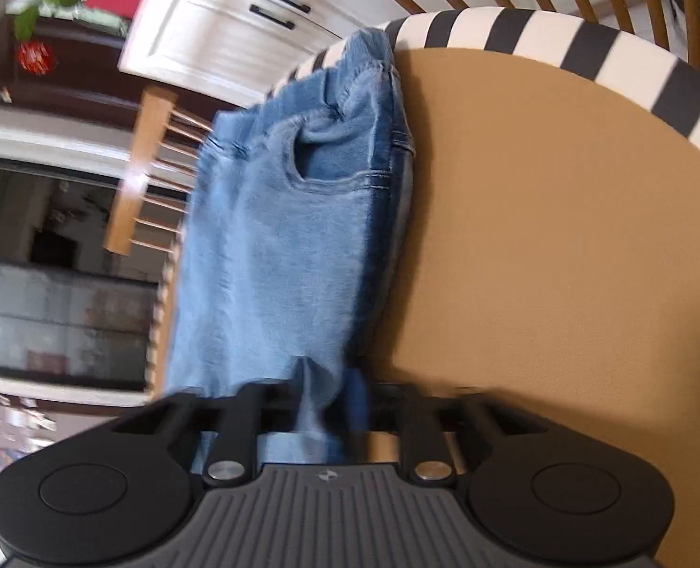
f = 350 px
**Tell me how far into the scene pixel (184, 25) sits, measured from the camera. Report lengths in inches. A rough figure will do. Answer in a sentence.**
Pixel (184, 25) is at a depth of 27 inches.

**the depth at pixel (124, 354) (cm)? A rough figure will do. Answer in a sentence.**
Measured from the camera, pixel (124, 354) is 181 centimetres away.

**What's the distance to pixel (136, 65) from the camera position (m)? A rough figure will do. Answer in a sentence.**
Along the camera's viewing axis, pixel (136, 65) is 0.78 metres out.

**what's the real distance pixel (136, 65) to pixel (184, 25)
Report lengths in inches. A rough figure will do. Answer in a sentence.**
The vector from pixel (136, 65) to pixel (184, 25) has a length of 9 inches.

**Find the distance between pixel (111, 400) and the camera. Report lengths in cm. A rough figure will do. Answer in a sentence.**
The camera sees pixel (111, 400) at a depth of 155 centimetres.

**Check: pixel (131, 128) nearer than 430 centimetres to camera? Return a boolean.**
true

